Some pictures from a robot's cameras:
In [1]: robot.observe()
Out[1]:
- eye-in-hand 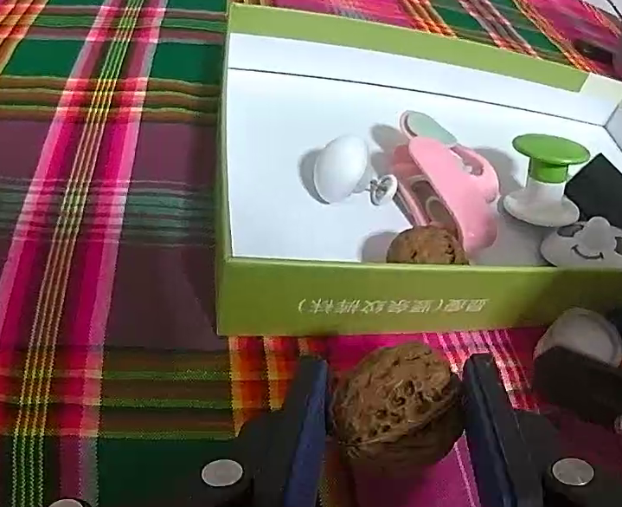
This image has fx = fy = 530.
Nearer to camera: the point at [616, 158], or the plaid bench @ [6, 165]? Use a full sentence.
The nearer to the camera, of the point at [616, 158] and the plaid bench @ [6, 165], is the plaid bench @ [6, 165].

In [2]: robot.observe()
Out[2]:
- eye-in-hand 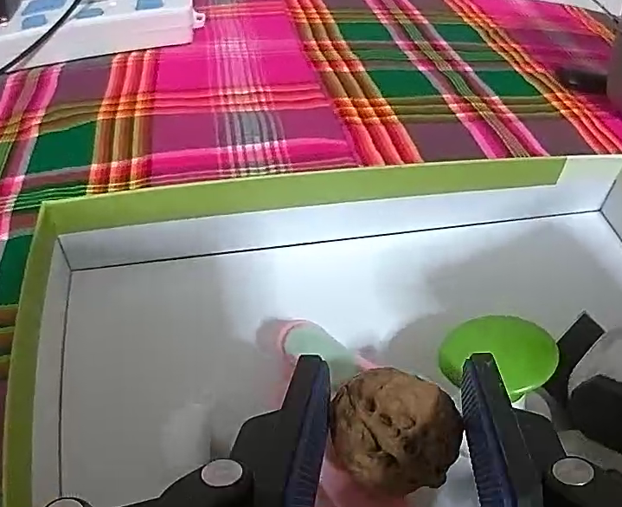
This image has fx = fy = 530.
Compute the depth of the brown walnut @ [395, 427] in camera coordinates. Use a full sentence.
The distance from the camera to the brown walnut @ [395, 427] comes out to 10.5 cm.

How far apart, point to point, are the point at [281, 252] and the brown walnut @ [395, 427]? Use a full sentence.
Measured point to point, the point at [281, 252] and the brown walnut @ [395, 427] are 10.7 cm apart.

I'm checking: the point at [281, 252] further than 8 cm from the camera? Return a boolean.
True

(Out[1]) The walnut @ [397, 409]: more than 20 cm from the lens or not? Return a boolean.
False

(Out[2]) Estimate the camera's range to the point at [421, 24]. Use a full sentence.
The point at [421, 24] has a depth from the camera of 38.1 cm.

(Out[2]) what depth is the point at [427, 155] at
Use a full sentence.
The point at [427, 155] has a depth from the camera of 25.7 cm.

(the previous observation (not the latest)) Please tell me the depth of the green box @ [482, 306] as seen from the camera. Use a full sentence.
The scene depth at the green box @ [482, 306] is 15.8 cm.

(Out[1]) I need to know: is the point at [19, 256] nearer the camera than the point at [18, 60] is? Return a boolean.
True

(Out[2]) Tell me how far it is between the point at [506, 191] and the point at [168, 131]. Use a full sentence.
The actual distance between the point at [506, 191] and the point at [168, 131] is close to 16.4 cm.

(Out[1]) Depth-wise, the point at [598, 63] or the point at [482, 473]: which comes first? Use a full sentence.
Of the point at [598, 63] and the point at [482, 473], the shallower in depth is the point at [482, 473].

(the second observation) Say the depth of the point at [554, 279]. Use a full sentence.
The z-distance from the camera to the point at [554, 279] is 20.0 cm.

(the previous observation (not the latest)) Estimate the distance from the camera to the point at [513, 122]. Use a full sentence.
The depth of the point at [513, 122] is 27.0 cm.

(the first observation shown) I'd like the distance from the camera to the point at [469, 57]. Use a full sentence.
The camera sees the point at [469, 57] at a depth of 25.0 cm.

